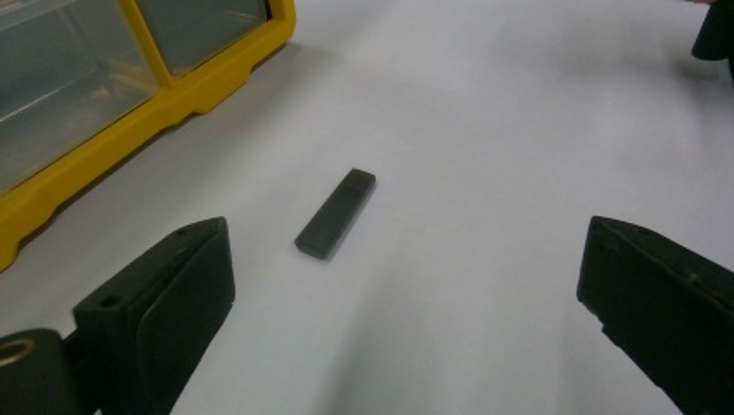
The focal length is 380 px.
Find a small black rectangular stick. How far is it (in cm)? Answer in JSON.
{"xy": [317, 239], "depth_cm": 19.2}
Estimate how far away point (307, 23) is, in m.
0.371
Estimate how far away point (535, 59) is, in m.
0.322
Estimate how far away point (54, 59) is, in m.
0.192
